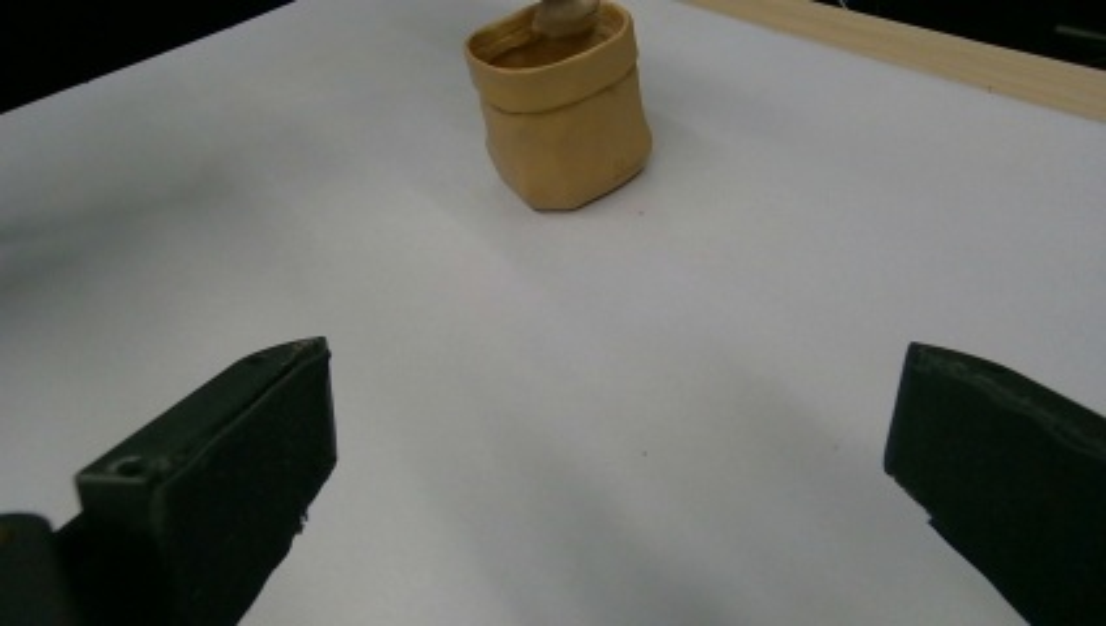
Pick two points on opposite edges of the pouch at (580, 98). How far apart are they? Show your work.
True size ~ 7.3 cm
Endpoints: (487, 122), (638, 84)
Apparent size = sqrt((638 - 487)**2 + (122 - 84)**2) = 156 px
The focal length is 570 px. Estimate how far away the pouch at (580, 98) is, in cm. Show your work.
Distance = focal length * true size / apparent size = 570 * 7.3 / 156 = 26.7 cm
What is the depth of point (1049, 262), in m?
0.23
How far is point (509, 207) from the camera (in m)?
0.30
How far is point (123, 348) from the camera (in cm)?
27.4
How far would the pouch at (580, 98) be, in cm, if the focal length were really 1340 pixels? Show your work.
Distance = focal length * true size / apparent size = 1340 * 7.3 / 156 = 62.7 cm
